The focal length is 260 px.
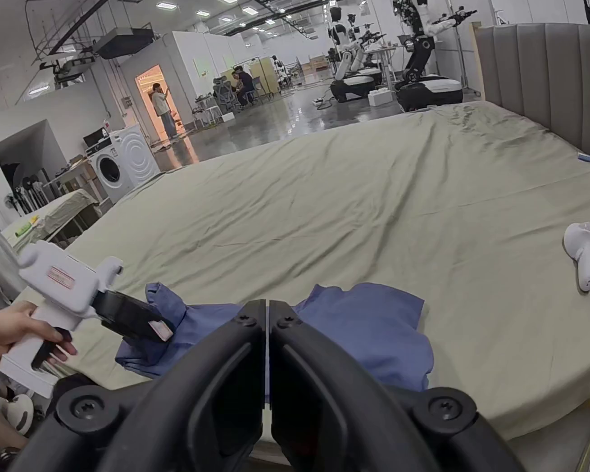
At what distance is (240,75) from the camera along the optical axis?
6.004 meters

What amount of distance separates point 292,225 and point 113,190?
313.6 centimetres

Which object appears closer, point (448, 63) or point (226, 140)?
point (448, 63)

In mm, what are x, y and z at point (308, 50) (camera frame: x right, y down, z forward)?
(527, -5373, 6187)

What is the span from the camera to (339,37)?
9.923 feet

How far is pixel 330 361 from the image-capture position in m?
0.075

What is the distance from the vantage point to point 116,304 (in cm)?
26.6

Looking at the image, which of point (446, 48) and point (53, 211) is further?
point (446, 48)

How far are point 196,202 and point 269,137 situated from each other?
270.9 centimetres

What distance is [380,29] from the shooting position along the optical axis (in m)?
4.261

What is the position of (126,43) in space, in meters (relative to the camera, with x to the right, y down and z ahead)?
(-4.447, -5.044, 4.433)

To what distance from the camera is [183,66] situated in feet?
18.088

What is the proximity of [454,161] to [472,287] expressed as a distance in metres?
0.407

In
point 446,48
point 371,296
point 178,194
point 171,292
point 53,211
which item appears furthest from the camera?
point 446,48

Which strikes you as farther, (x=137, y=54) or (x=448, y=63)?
(x=137, y=54)

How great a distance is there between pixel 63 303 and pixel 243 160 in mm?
955

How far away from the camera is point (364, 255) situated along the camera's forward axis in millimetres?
429

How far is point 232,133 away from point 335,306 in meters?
4.474

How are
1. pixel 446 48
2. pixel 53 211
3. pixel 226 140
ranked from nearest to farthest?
1. pixel 53 211
2. pixel 446 48
3. pixel 226 140

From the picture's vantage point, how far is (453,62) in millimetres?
2586

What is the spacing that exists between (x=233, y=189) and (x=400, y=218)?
55.1 cm

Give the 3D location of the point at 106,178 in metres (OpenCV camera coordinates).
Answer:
(-2.375, -0.663, 2.580)

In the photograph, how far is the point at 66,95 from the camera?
4416 millimetres
